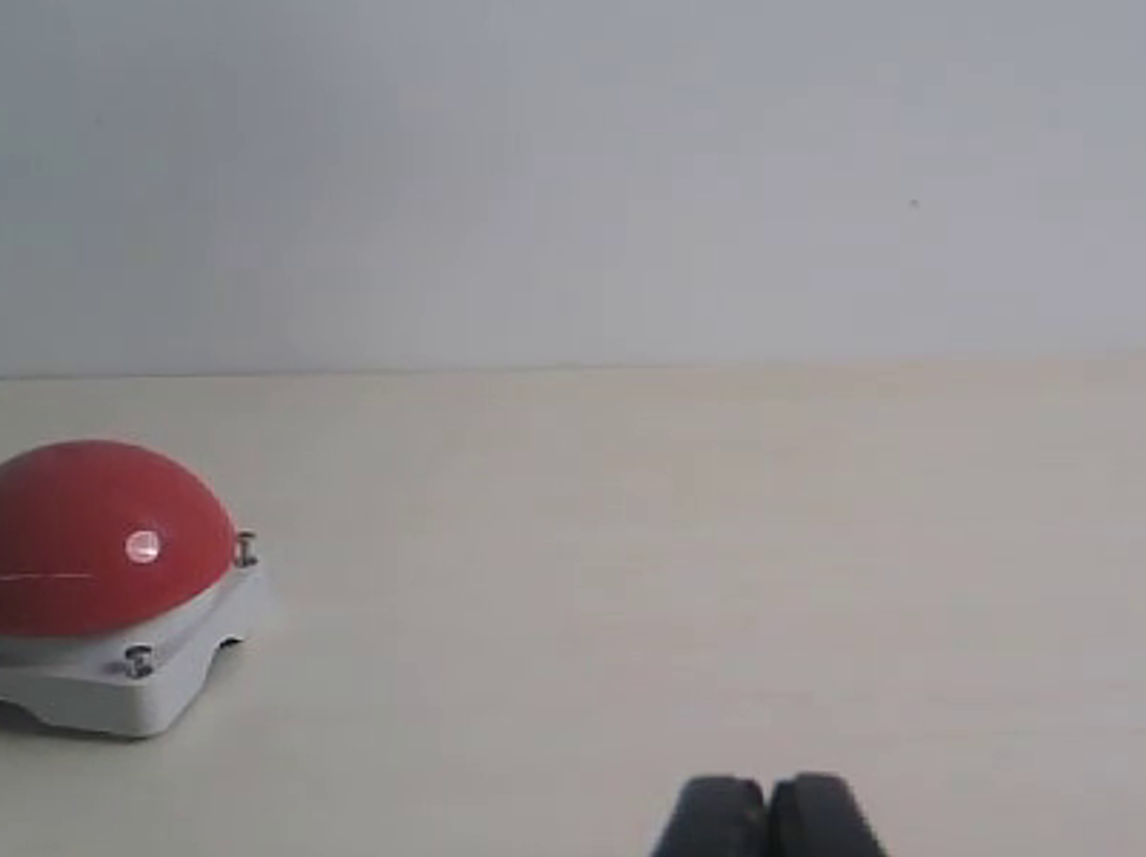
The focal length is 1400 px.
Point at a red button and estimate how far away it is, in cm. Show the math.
Location: (81, 547)
Edges: (71, 728), (112, 440)
Span in pixels = sqrt((112 - 71)^2 + (728 - 440)^2) = 291 px
Real span ≈ 9.5 cm
Depth = focal length * real span / span in pixels = 1400 * 9.5 / 291 = 45.7 cm
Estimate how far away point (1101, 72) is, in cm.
61.3
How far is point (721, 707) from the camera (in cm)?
45.4
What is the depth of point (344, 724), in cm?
45.1
